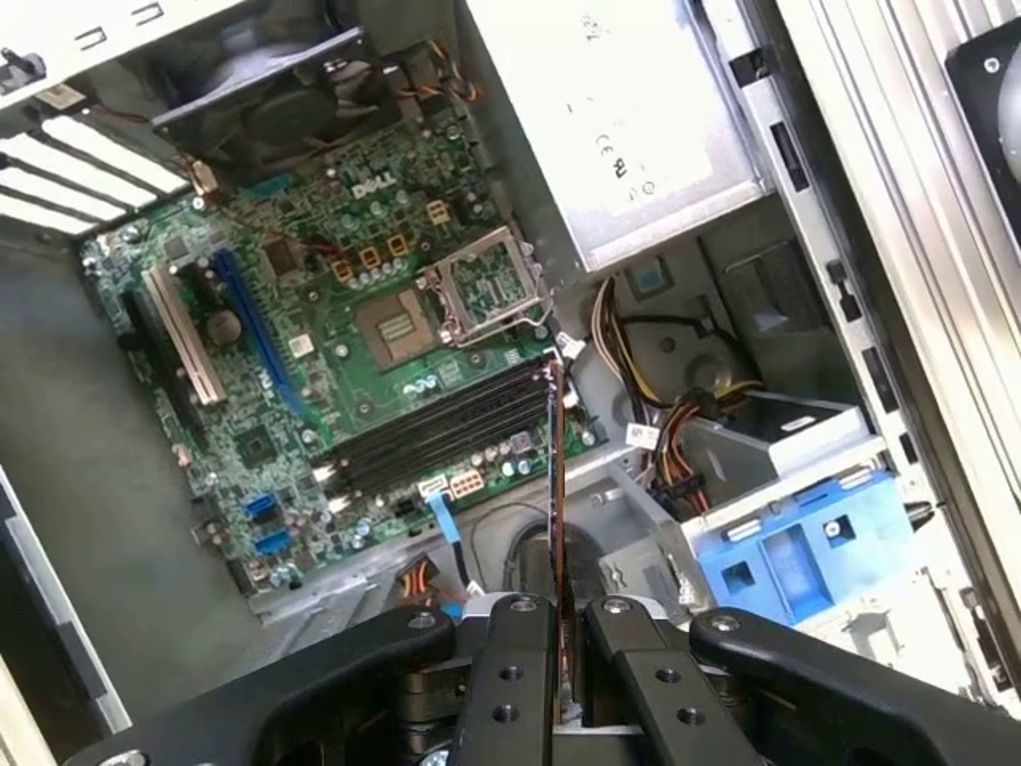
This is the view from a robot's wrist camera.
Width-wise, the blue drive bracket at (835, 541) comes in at 4.3 centimeters.
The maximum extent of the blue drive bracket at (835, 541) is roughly 8.0 centimeters.
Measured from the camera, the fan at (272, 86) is 25.2 centimeters away.
